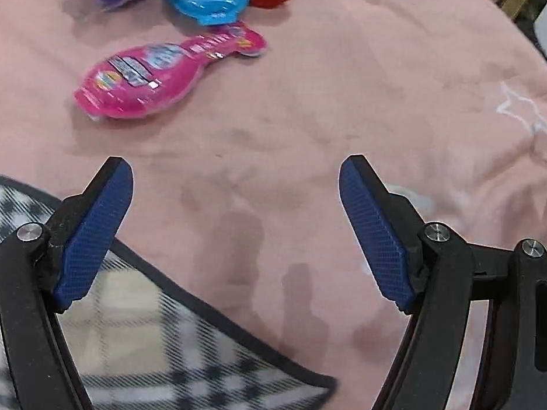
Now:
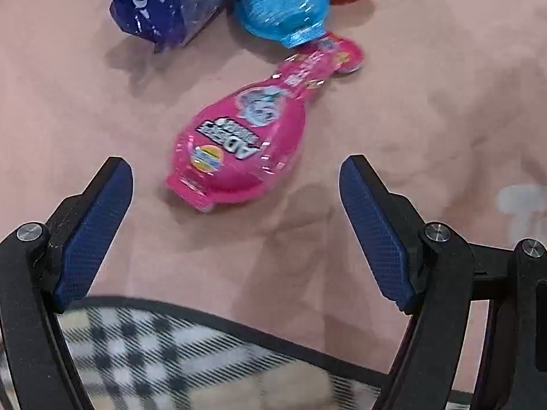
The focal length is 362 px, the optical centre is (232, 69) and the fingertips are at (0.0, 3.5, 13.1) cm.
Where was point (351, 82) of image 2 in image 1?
[248, 64]
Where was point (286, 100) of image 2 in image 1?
[184, 57]
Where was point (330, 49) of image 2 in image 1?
[237, 35]
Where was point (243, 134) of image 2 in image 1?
[140, 70]
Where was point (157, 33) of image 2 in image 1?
out of view
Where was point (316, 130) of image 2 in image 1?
[205, 89]
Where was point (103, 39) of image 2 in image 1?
out of view
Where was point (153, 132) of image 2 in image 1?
[77, 63]
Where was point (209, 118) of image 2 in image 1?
[120, 55]
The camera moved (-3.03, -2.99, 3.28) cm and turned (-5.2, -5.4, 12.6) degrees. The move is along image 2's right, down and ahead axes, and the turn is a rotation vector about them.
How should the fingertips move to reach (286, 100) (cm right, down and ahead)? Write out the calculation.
In image 1: (184, 57)
Lens distortion: small
Without the rotation = (184, 57) rotated by (5.2, 5.4, -12.6) degrees = (213, 31)
Disparity in x = 213 − 286 = -73 px
Pixels from centre = 213 − 232 = -19 px
Depth = (focal length × move right − pixels from centre × move ahead) ÷ disparity = (362 × (-3.03) − (-19) × 3.28) ÷ (-73) = (-1096.86 − (-62.32)) ÷ (-73) = -1034.54 ÷ (-73) = 14.2 cm
Right of the camera = (x − centre x) × depth ÷ focal length = (286 − 232) × 14.2 ÷ 362 = 2.1 cm
Down from the camera = (y − centre y) × depth ÷ focal length = (100 − 69) × 14.2 ÷ 362 = 1.2 cm
From the fingertips = (right, down, depth) − fingertips = (2.1, 1.2, 14.2) − (0.0, 3.5, 13.1) = (2.1, -2.3, 1.1) cm
Between the fingers? no
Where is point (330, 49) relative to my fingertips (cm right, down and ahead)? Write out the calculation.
In image 1: (237, 35)
Lens distortion: small
Without the rotation = (237, 35) rotated by (5.2, 5.4, -12.6) degrees = (260, -3)
Disparity in x = 260 − 330 = -70 px
Pixels from centre = 260 − 232 = 28 px
Depth = (focal length × move right − pixels from centre × move ahead) ÷ disparity = (362 × (-3.03) − 28 × 3.28) ÷ (-70) = (-1096.86 − 91.84) ÷ (-70) = -1188.7 ÷ (-70) = 17.0 cm
Right of the camera = (x − centre x) × depth ÷ focal length = (330 − 232) × 17.0 ÷ 362 = 4.6 cm
Down from the camera = (y − centre y) × depth ÷ focal length = (49 − 69) × 17.0 ÷ 362 = -0.9 cm
From the fingertips = (right, down, depth) − fingertips = (4.6, -0.9, 17.0) − (0.0, 3.5, 13.1) = (4.6, -4.4, 3.9) cm
Between the fingers? no
